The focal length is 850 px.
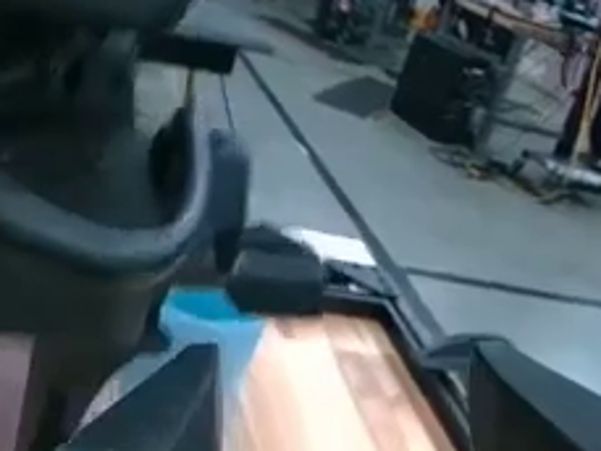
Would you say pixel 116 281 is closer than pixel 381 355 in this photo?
Yes

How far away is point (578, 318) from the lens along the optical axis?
331.1 centimetres

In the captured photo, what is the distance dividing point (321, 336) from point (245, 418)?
0.160m

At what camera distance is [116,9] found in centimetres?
15.6

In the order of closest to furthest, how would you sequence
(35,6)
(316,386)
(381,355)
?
(35,6)
(316,386)
(381,355)

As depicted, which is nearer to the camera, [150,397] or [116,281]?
[150,397]

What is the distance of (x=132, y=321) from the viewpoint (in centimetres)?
18.9

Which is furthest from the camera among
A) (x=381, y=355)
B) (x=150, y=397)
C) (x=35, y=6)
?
(x=381, y=355)

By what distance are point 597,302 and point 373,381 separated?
303.4 cm

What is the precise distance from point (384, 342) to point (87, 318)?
1.987 feet

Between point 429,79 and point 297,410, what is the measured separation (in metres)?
4.678

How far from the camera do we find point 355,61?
5774 millimetres

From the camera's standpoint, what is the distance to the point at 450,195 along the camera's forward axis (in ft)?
13.994

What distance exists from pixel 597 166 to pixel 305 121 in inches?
65.53

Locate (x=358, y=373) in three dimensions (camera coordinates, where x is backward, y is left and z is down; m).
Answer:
(-0.708, -0.048, 0.124)

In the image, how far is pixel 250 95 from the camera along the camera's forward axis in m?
4.980

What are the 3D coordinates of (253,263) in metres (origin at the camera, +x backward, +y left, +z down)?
(-0.249, 0.014, 0.011)

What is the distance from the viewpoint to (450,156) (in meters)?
4.983

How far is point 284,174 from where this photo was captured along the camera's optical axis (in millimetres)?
3855

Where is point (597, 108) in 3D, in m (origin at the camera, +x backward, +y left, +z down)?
(-4.713, -1.629, -0.641)

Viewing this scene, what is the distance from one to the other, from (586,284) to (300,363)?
10.416 feet

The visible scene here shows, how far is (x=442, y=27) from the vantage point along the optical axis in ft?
17.020
